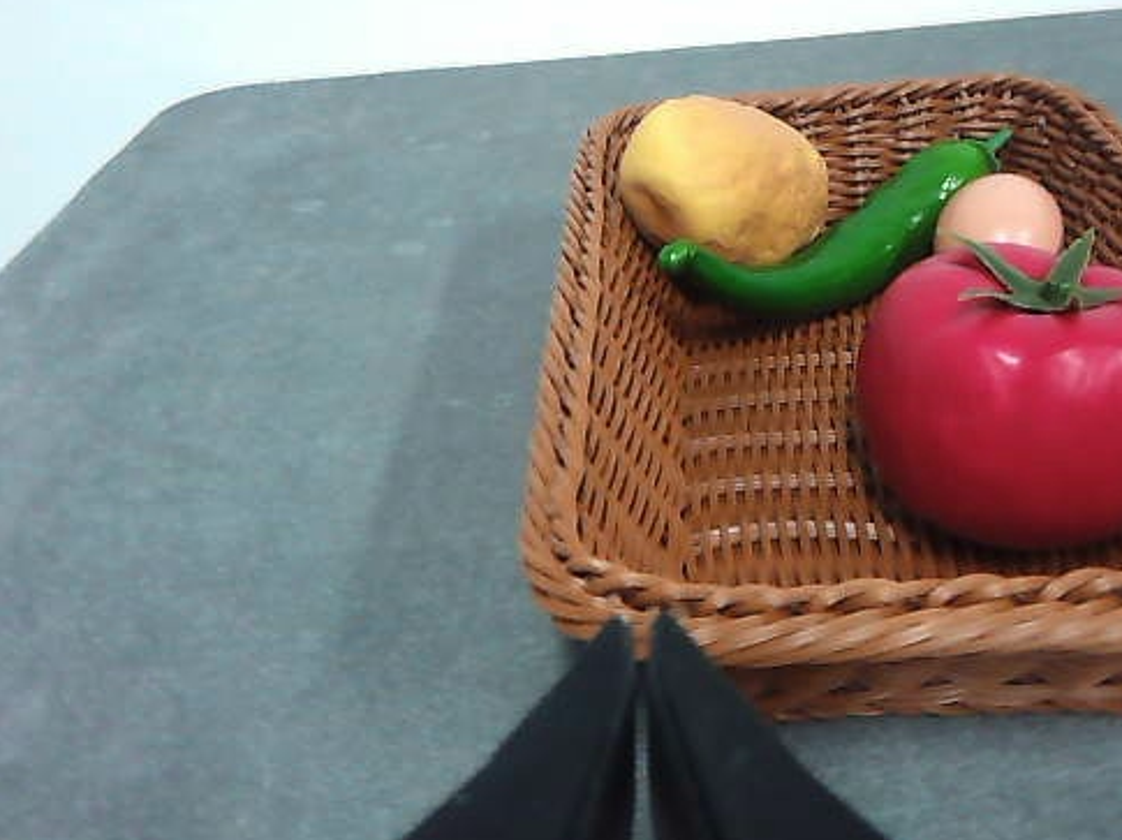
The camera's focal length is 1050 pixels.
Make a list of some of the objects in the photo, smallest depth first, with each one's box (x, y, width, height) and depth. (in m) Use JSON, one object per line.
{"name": "yellow potato", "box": [618, 95, 210, 171], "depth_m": 0.352}
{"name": "brown egg", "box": [935, 174, 127, 78], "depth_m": 0.365}
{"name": "green chili pepper", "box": [657, 127, 356, 192], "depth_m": 0.386}

